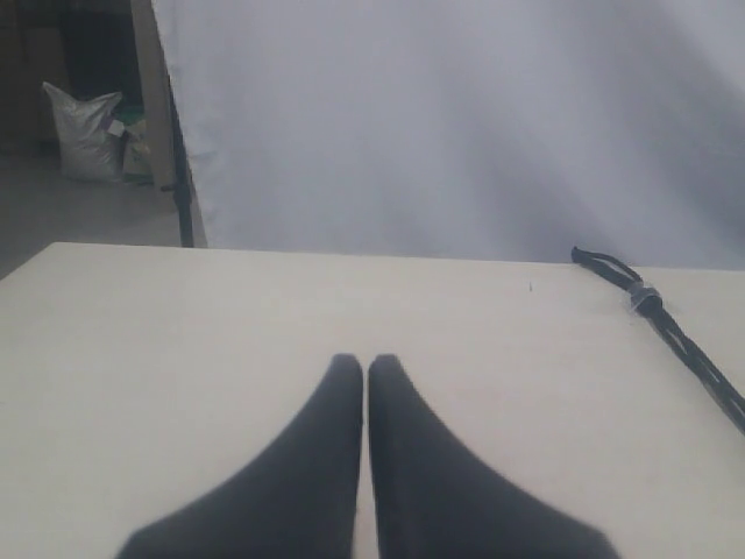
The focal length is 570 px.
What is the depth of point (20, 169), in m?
3.330
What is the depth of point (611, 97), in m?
0.907
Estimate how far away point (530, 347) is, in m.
0.553
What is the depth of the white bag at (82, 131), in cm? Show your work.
Physical size ≈ 41.5 cm
Edge pixels: (82, 101), (82, 179)
Size in the image = 179 - 101 = 78 px
Distance from the camera = focal length · physical size / size in the image = 570 · 41.5 / 78 = 303.3 cm
